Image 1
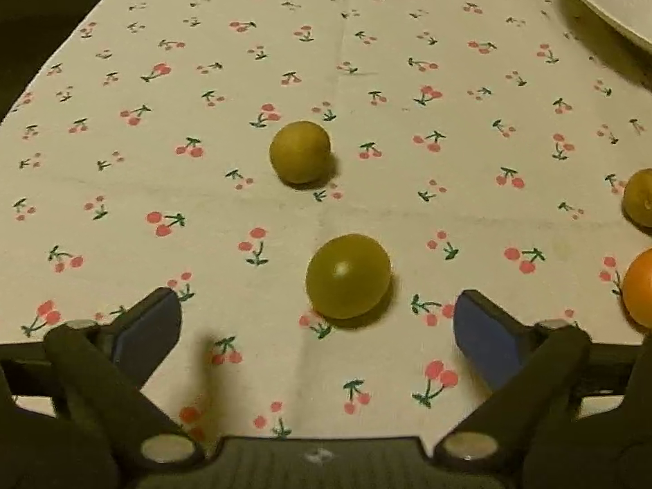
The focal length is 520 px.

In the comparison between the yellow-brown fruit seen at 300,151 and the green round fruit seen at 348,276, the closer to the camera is the green round fruit.
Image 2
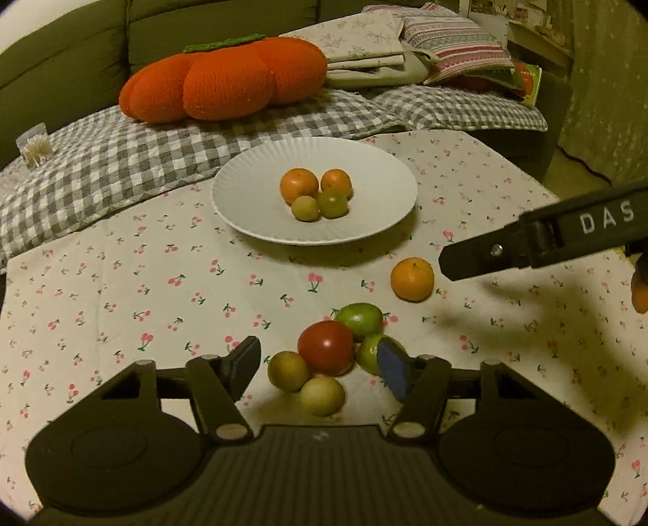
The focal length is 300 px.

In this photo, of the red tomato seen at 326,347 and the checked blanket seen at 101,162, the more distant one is the checked blanket.
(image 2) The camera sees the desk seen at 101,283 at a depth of 254 mm.
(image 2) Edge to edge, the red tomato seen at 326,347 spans 37 mm.
